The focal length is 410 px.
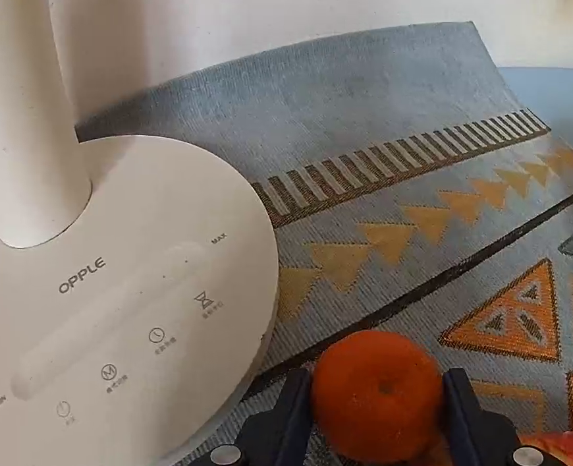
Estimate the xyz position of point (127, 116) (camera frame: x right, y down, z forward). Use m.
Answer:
(-0.092, -0.066, 0.210)

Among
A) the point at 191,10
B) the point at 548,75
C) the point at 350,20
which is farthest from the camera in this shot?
the point at 548,75

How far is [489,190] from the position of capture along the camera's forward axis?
0.209m

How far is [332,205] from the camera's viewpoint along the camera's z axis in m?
0.190

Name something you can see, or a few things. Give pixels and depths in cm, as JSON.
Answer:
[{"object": "orange tangerine", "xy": [375, 395], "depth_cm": 9.9}]

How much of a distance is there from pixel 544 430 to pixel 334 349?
0.092 meters

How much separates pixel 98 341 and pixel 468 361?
134 mm

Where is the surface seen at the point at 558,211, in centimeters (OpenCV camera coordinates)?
(16.2, -1.7, 20.4)

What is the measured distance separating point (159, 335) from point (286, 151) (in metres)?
0.125

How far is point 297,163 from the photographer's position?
0.686ft

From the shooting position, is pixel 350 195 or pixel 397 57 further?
pixel 397 57

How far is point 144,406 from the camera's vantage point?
10.8cm

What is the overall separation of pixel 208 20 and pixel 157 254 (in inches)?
5.52

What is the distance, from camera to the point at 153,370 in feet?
0.379

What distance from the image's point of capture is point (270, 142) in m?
0.218

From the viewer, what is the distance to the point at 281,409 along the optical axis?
0.315ft

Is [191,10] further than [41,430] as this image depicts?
Yes

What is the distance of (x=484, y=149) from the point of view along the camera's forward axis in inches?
9.34
